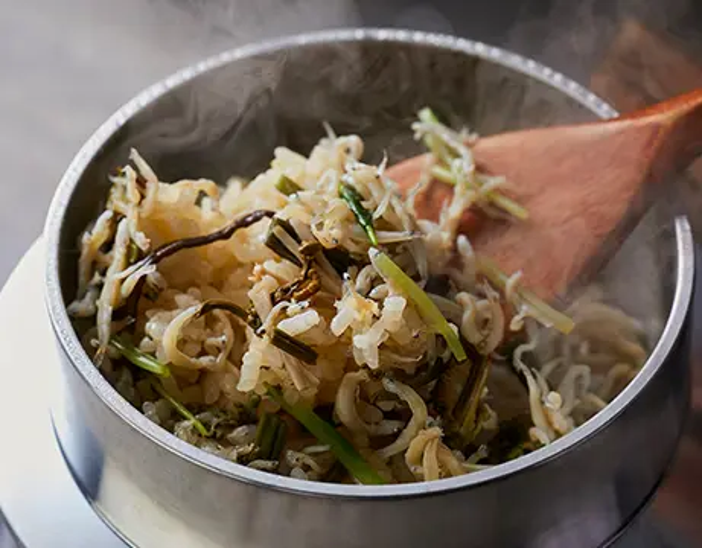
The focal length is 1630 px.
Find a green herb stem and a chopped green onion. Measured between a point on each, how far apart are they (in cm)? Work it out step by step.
Green herb stem: pixel (418, 300), depth ≈ 38.2 cm
Chopped green onion: pixel (329, 439), depth ≈ 38.0 cm
Gap across the image ≈ 3.8 cm
Depth gap = 38.2 - 38.0 = 0.2 cm
Distance = √(gap across the image² + depth gap²) = √(3.8² + 0.2²) = 3.8 cm
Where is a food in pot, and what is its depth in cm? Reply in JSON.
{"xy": [338, 320], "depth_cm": 37.5}
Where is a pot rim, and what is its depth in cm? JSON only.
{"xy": [309, 486], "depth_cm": 34.5}
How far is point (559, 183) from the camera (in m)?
0.434
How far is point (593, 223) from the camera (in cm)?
42.4
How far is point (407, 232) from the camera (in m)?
0.397
